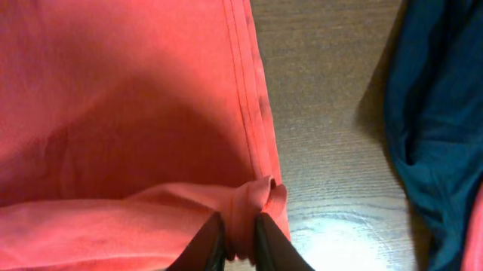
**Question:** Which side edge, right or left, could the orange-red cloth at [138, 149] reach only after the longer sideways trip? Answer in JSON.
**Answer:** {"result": "right"}

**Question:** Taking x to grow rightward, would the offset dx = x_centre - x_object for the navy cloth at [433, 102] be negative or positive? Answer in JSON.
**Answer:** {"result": "negative"}

